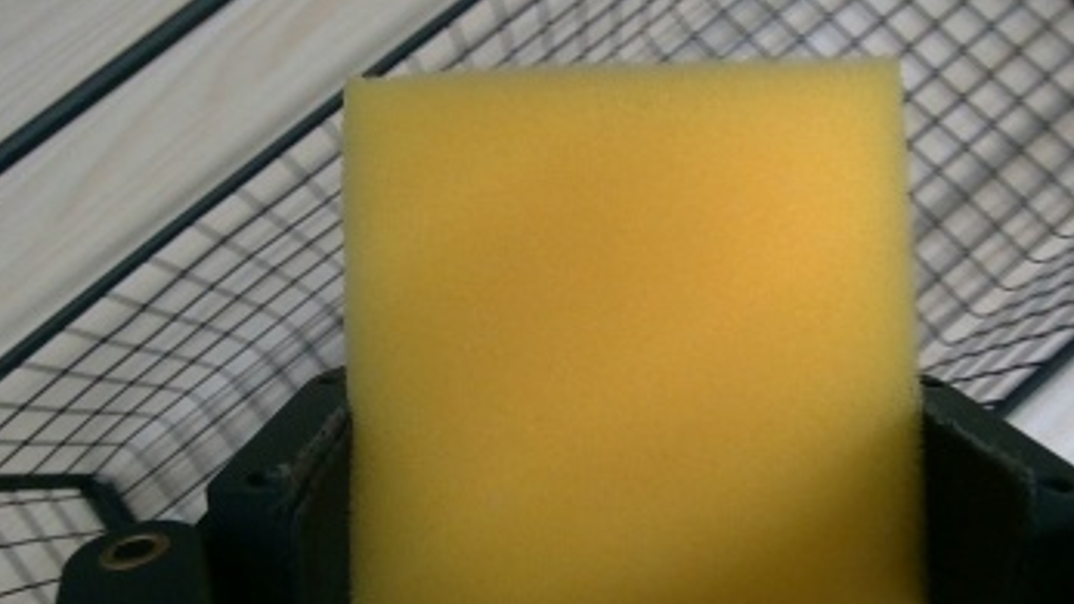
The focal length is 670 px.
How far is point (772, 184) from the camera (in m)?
0.071
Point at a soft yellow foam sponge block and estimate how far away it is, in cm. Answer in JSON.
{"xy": [629, 345], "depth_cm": 7.2}
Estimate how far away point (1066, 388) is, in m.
0.210
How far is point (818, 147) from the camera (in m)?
0.071
